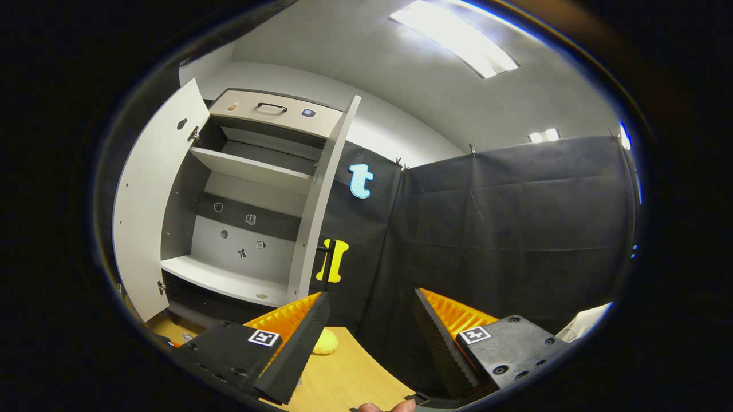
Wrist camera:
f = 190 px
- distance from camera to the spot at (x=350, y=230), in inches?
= 46.2
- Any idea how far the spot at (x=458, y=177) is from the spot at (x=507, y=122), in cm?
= 287.6
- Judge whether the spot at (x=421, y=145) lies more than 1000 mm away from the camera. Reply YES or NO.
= YES
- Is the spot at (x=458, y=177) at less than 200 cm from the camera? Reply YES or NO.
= YES
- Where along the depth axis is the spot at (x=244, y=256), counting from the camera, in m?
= 0.644
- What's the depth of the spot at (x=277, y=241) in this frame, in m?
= 0.728
